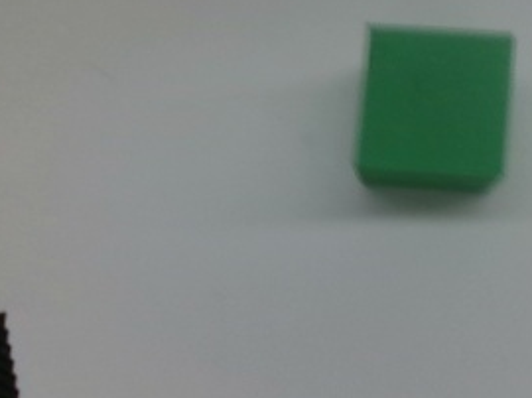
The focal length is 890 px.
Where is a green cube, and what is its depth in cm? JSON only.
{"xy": [436, 105], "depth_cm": 29.4}
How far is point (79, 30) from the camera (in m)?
0.358
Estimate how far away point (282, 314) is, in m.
0.337
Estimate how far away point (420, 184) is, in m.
0.322
